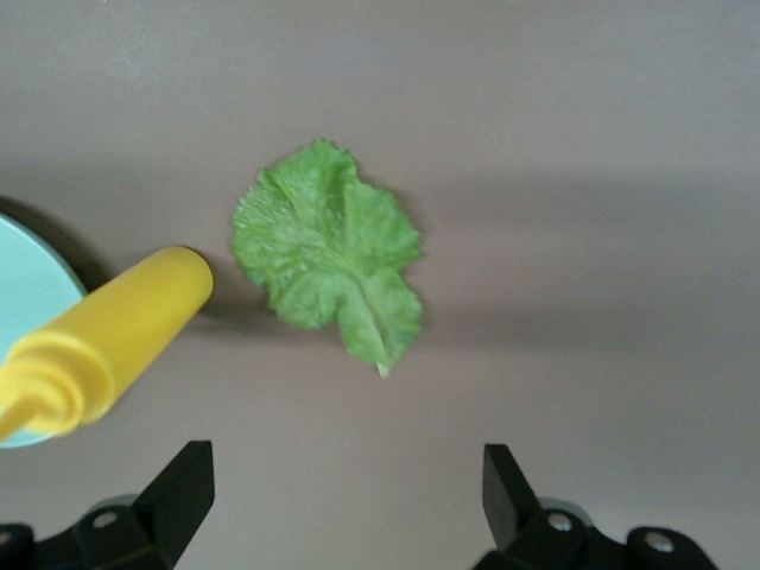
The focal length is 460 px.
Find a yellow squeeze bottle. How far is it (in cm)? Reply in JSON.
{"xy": [64, 373], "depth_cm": 18.5}
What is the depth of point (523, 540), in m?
0.098
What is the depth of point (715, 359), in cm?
34.4
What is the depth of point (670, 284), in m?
0.324
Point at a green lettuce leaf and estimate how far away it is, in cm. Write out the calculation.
Pixel: (323, 238)
Edges: (258, 178), (416, 336)
Span in pixels = √((416 - 258)² + (336 - 178)²) = 223 px
Physical span ≈ 15.4 cm
Distance = focal length × physical span / span in pixels = 460 × 15.4 / 223 = 31.8 cm
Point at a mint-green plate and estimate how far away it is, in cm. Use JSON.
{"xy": [40, 285], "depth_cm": 32.3}
